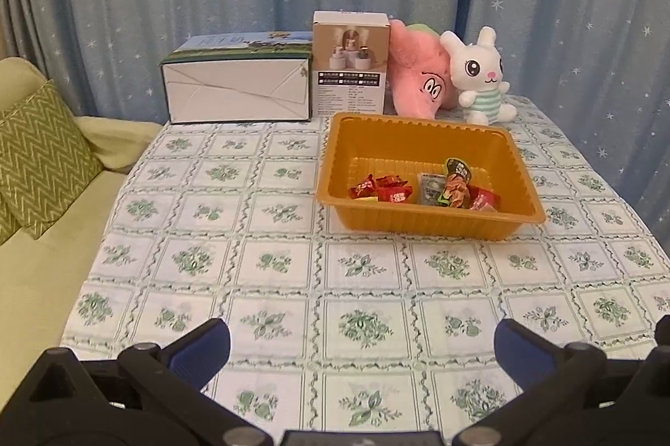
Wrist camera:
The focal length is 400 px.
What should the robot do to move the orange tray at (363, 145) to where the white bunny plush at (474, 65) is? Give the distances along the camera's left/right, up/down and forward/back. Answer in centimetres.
19.6 right; 16.2 up; 5.1 forward
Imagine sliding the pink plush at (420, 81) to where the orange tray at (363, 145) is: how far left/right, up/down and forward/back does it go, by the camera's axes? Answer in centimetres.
10.3 left; 13.8 down; 8.9 back
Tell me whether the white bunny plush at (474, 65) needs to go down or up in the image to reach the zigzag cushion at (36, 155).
down
